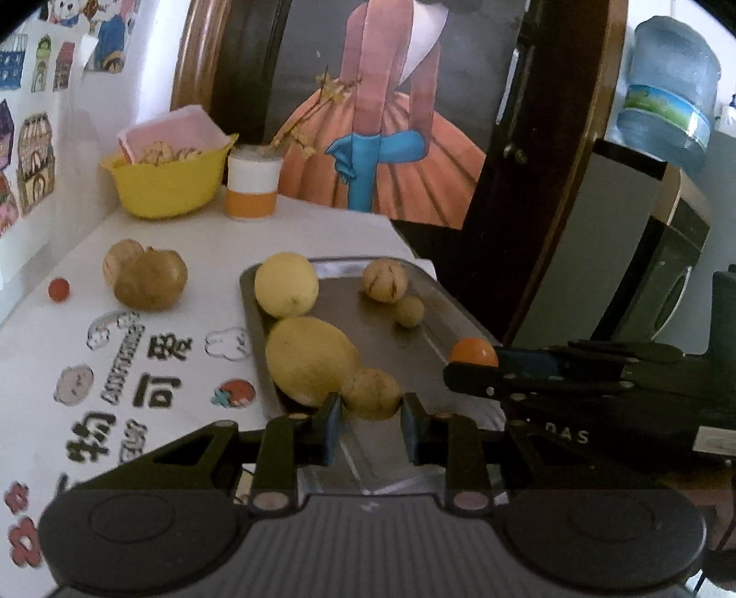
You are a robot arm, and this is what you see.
How far away does the yellow bowl at pixel (168, 183) sit from the point where this was shot in inches?
about 14.3 in
Give me the depth of the white-and-orange cup at pixel (253, 186). Give it in inches.
about 17.1 in
From the viewpoint of this shot, is the small tan ball-shaped fruit at pixel (410, 311) under 6.3 in away? Write 1 for yes and 0 for no.
0
does the metal tray at pixel (382, 336) sit further than 5 in away from the lens
Write 1 for yes and 0 for no.
1
